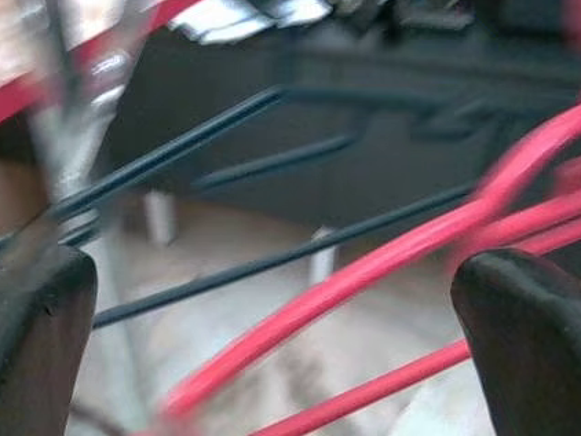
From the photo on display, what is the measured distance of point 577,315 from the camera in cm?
7.5

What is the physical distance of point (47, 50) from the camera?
281mm

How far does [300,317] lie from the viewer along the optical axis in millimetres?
181

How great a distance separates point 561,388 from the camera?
0.075 meters

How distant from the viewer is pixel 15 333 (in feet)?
0.209

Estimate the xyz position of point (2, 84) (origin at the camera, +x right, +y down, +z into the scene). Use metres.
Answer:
(-0.194, -0.090, 0.365)

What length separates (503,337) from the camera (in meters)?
0.089

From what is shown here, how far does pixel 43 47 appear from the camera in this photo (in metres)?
0.280

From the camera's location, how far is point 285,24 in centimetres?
90.9

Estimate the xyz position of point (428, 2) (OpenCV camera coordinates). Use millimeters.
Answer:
(235, -369, 999)

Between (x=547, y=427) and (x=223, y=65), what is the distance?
0.856m

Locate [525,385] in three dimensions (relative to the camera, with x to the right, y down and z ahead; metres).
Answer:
(0.034, 0.024, 0.083)

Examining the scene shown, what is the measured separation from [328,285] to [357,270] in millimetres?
10

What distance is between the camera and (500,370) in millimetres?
91

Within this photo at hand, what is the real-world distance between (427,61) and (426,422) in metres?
0.594

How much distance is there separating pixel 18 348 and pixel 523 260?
7.6 centimetres
